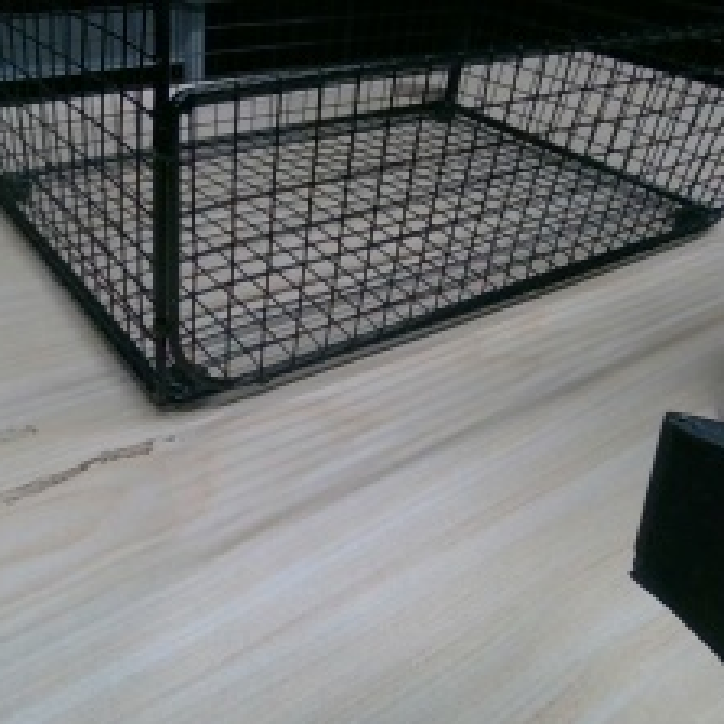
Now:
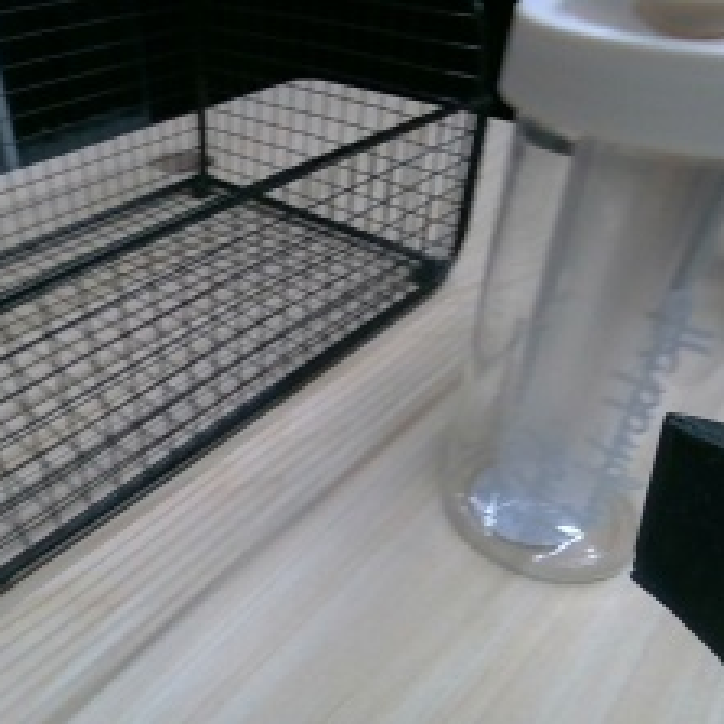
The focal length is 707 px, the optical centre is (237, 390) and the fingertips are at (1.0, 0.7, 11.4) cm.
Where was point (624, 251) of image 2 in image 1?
out of view
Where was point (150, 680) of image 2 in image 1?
[407, 493]
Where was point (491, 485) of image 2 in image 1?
out of view
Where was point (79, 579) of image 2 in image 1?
[332, 399]
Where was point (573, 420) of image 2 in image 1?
out of view
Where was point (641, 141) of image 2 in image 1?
out of view
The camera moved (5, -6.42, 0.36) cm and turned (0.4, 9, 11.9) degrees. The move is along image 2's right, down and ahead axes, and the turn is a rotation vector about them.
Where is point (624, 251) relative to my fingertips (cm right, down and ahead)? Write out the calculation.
Match in image 1: out of view, so can't triangulate
Depth ≈ 16.2 cm
Right of the camera = (x - centre x) × depth / focal length = (624 - 237) × 16.2 / 707 = 8.9 cm
Down from the camera = (y - centre y) × depth / focal length = (251 - 390) × 16.2 / 707 = -3.2 cm
Offset = (right, down, depth) - fingertips = (8.9, -3.2, 16.2) - (1.0, 0.7, 11.4) = (7.9, -3.9, 4.8) cm
Between the fingers? no
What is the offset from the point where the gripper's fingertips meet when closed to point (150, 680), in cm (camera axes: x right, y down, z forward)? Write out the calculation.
Match in image 1: (407, 493)
Lens distortion: small
Without the rotation = (407, 493) rotated by (-0.4, -9, -11.9) degrees = (311, 470)
Parallax in y = 470 - 680 = -210 px
Pixels from centre = 470 - 390 = 80 px
Depth = (focal length × move down - pixels from centre × move ahead) / parallax = (707 × (-6.42) - 80 × 0.36) / (-210) = (-4538.94 - 28.8) / (-210) = -4567.74 / (-210) = 21.8 cm
Right of the camera = (x - centre x) × depth / focal length = (150 - 237) × 21.8 / 707 = -2.7 cm
Down from the camera = (y - centre y) × depth / focal length = (680 - 390) × 21.8 / 707 = 8.9 cm
Offset = (right, down, depth) - fingertips = (-2.7, 8.9, 21.8) - (1.0, 0.7, 11.4) = (-3.7, 8.2, 10.4) cm
Between the fingers? no
